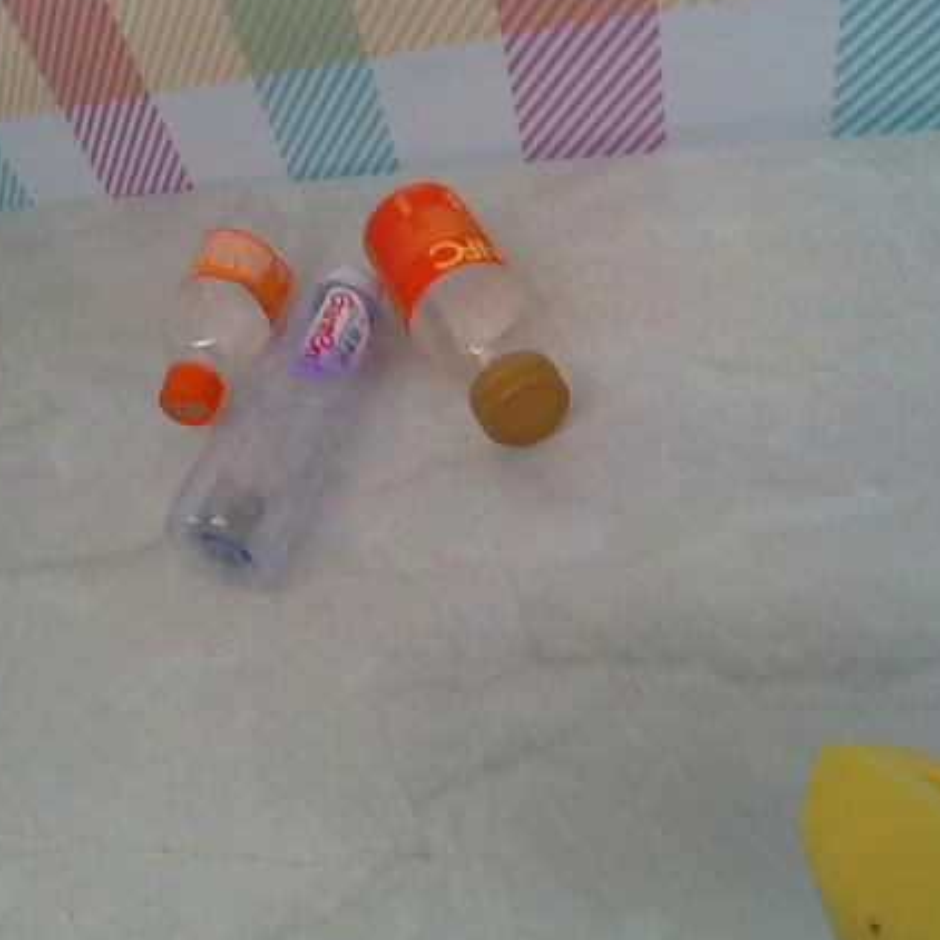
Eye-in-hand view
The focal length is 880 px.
<question>A tray lid slides in from the camera's right side. Which is hidden first: the purple label at (337, 339) or the brown cap at (520, 395)?</question>
<answer>The brown cap</answer>
<question>If a laser pointer held at the labelled bottle at (459, 299) put its dot on the blue-labelled bottle at (241, 511), in which direction across the image was it shining, left or right?</question>
<answer>Left</answer>
<question>Seen from the camera, does reaching the blue-labelled bottle at (241, 511) from its left put the hand between the brown cap at (520, 395) and the blue-labelled bottle at (241, 511)?</question>
<answer>No</answer>
<question>If this photo were rotated 180 degrees, which would then sit nearer the top edge, the labelled bottle at (459, 299) or the blue-labelled bottle at (241, 511)?</question>
<answer>The blue-labelled bottle</answer>
<question>In the camera image, does the labelled bottle at (459, 299) fail to be on the gripper's left?</question>
<answer>Yes</answer>
<question>Suppose a haze effect is added that grows stronger toward the bottom of the picture; which of the blue-labelled bottle at (241, 511) or the labelled bottle at (459, 299) looks hazier?</question>
<answer>The blue-labelled bottle</answer>
